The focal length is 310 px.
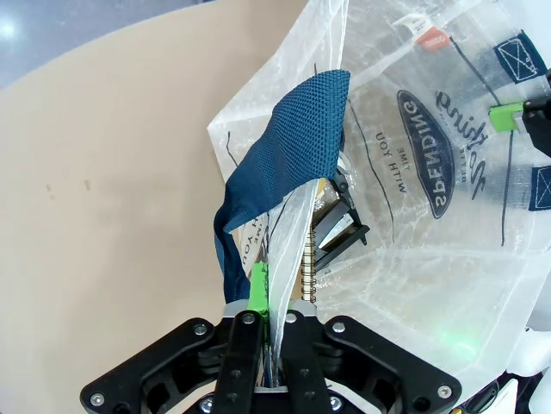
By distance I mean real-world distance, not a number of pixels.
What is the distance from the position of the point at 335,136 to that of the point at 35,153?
412 millimetres

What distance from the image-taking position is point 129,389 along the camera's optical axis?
0.246 feet

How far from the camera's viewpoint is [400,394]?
7.5 centimetres

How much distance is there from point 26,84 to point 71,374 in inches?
16.41

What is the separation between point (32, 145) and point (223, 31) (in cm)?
31.7

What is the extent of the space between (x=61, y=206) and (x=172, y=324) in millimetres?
213

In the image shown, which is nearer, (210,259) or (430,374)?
(430,374)

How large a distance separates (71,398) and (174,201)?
1.090 feet

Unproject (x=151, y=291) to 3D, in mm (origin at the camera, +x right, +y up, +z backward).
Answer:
(-151, -99, -373)

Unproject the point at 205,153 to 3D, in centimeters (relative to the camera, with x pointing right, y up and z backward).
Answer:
(-8.3, 7.9, -39.7)

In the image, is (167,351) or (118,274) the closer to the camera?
(167,351)

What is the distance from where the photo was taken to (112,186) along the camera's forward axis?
0.364 metres

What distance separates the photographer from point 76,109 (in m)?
0.350

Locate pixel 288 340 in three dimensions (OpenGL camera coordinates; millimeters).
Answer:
(7, -43, -100)

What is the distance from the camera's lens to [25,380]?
308 millimetres

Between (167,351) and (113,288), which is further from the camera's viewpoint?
(113,288)

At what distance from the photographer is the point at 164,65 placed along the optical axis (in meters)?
0.383

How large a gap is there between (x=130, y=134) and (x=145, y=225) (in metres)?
0.120

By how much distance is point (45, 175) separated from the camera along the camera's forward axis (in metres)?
0.337

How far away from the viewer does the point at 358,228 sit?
436 mm

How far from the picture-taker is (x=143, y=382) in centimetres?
8.0
